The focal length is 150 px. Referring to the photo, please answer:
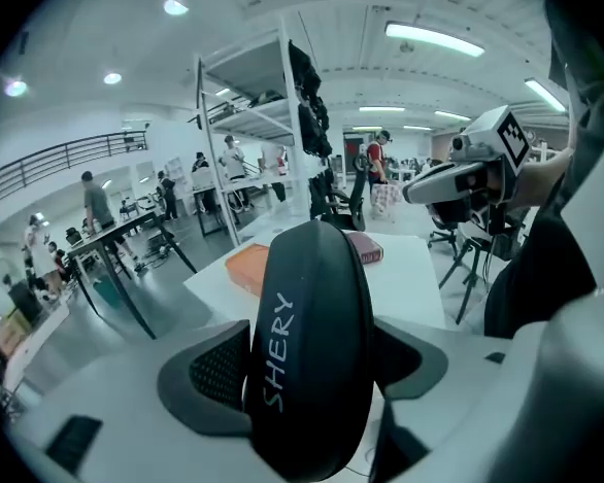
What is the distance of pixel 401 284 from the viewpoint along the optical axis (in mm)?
376

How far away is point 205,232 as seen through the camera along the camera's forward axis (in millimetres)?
2453

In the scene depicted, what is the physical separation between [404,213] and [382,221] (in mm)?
823

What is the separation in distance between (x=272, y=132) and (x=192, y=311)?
67.69 inches

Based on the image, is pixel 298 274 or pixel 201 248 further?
pixel 201 248

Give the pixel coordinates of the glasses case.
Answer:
[306, 294]

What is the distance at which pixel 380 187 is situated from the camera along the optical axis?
2574mm

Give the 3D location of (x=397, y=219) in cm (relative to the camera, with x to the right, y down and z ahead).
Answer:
(188.7, -43.9, 278.8)

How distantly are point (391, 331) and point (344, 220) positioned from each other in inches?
62.78

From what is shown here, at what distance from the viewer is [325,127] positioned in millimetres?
2050

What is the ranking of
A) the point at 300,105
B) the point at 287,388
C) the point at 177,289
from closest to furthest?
the point at 287,388 < the point at 300,105 < the point at 177,289

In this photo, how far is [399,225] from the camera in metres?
2.590

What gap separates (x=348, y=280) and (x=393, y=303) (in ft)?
1.060

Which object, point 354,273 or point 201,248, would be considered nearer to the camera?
point 354,273

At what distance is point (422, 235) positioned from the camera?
85.69 inches

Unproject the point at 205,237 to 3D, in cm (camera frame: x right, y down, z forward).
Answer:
(-159.2, -7.5, 233.2)

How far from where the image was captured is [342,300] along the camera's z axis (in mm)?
93

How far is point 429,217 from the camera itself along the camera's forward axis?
2.764m
